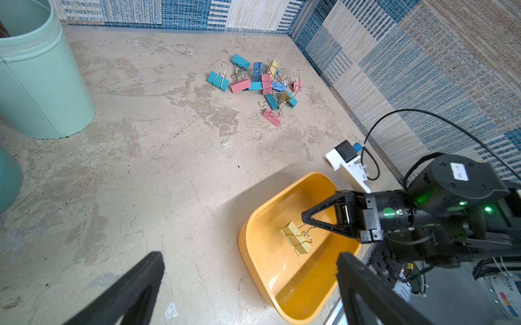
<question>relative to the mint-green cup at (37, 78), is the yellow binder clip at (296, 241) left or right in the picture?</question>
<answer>right</answer>
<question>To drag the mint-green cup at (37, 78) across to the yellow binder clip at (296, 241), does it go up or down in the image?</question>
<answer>down</answer>
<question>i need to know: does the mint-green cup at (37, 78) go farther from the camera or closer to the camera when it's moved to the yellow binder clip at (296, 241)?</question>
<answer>farther</answer>
